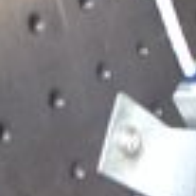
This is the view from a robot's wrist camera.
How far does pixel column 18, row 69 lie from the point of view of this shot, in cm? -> Pixel column 18, row 69 is at a depth of 11.3 cm.
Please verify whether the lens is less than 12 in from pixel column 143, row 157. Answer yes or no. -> Yes
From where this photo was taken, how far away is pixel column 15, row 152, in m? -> Along the camera's viewing axis, pixel column 15, row 152 is 0.112 m out.
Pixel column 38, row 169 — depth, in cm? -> Pixel column 38, row 169 sits 11.7 cm from the camera.
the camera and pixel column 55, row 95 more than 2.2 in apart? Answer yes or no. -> Yes
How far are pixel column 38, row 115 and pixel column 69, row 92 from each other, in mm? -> Going straight from pixel column 38, row 115 to pixel column 69, row 92 covers 16 mm.
